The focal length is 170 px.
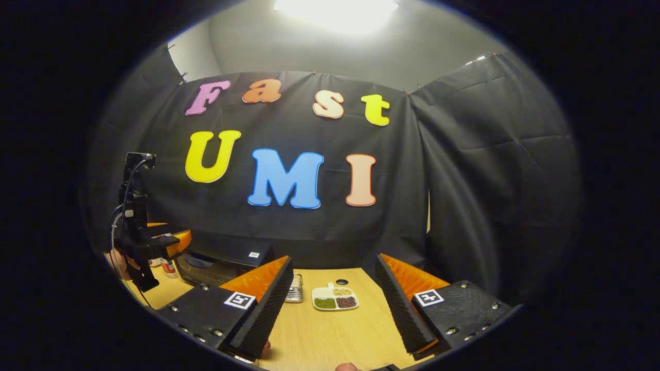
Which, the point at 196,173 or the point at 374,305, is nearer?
the point at 374,305

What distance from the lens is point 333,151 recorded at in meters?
0.79

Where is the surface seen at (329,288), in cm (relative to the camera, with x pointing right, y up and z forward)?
(-0.7, -41.2, 49.9)

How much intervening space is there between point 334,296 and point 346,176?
1.951 feet

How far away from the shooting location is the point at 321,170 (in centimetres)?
77.1

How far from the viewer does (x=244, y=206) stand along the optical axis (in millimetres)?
695

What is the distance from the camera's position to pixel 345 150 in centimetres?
80.0

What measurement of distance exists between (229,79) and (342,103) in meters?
0.80

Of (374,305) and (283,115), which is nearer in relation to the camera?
(374,305)

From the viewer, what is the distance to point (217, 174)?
26.23 inches

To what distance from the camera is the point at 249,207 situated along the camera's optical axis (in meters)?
0.70

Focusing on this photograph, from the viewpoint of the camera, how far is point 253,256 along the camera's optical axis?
421 mm

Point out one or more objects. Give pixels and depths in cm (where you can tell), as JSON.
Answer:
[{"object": "wooden table", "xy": [330, 335]}, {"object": "oven", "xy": [221, 263], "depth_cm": 34.6}, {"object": "small metal rack", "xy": [295, 288], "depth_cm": 44.7}]

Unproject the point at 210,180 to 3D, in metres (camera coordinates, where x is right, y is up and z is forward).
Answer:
(-0.600, 0.050, 0.656)

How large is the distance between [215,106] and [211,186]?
0.55 m

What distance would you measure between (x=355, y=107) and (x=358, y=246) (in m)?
0.86

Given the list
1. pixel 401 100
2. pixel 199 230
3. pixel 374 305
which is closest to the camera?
pixel 374 305

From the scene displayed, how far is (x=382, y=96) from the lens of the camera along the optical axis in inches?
35.06
